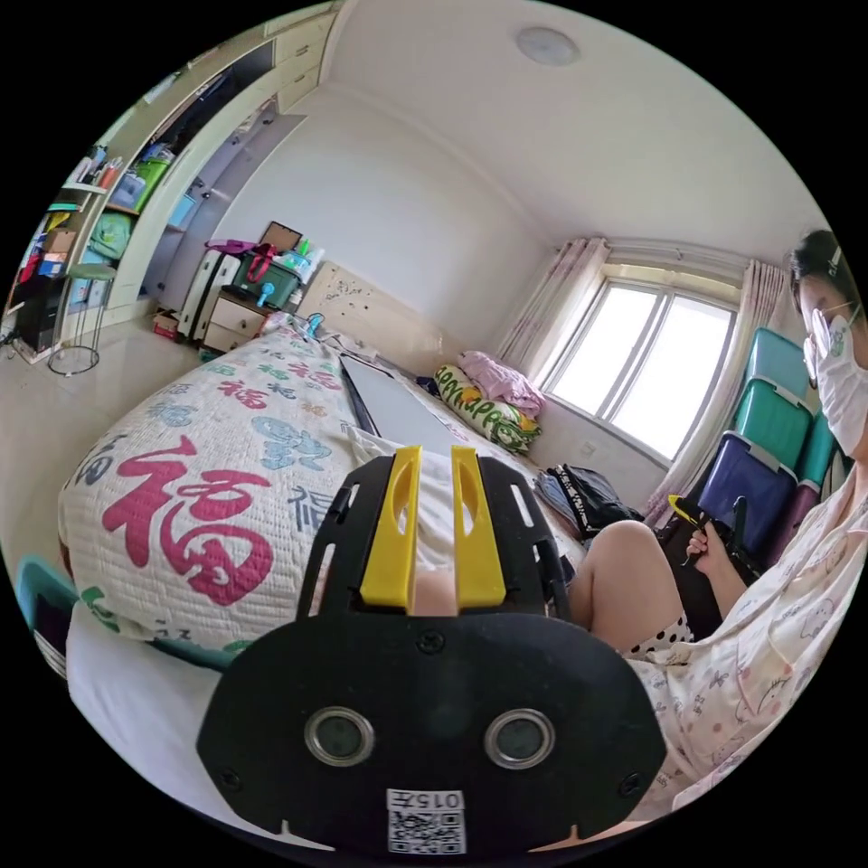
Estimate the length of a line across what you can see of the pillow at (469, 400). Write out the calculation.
Actual size ≈ 126.6 cm
Opposite edges: (435, 376), (530, 443)
Apparent size = √((530 − 435)² + (443 − 376)²) = 116 px
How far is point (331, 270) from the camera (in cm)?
222.7
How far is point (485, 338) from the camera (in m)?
3.300
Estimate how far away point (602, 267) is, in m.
2.334
